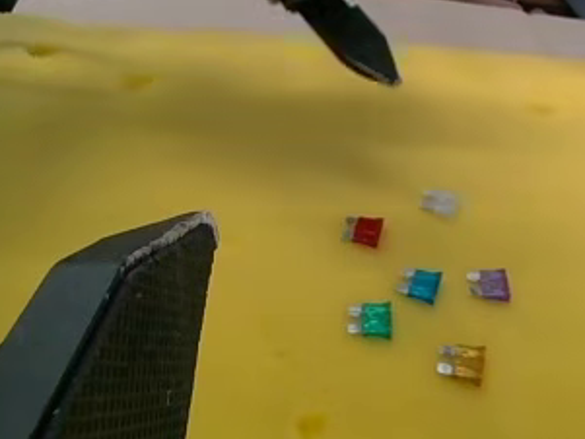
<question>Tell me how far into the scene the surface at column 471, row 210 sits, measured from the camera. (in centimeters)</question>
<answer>38.7 centimeters.</answer>
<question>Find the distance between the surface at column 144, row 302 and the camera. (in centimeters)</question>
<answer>8.1 centimeters.</answer>
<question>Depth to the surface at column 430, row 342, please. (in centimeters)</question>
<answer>31.9 centimeters.</answer>
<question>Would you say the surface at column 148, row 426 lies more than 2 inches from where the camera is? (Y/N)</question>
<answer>Y.</answer>
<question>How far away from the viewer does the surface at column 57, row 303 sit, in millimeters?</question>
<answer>75 millimeters.</answer>
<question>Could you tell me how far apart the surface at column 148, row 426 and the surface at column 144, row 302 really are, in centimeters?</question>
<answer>1.2 centimeters.</answer>
